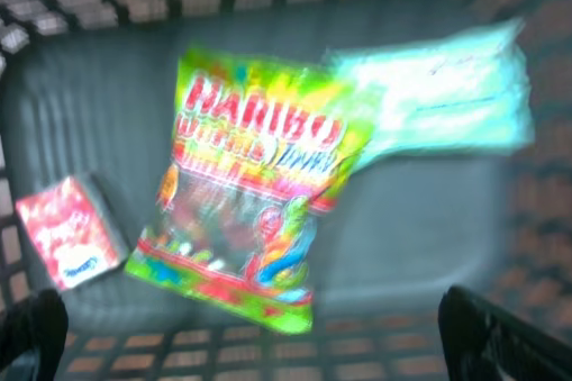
Measuring how far the red packet seen at x=78, y=241 is from the teal packet seen at x=452, y=79, with the tape's end hooked on the red packet seen at x=78, y=241, which way does the tape run across the photo: right or left?
Right.
In 'from the camera, the teal packet seen at x=452, y=79 is on the ___ of the red packet seen at x=78, y=241', which option is incorrect, left or right?
Left.
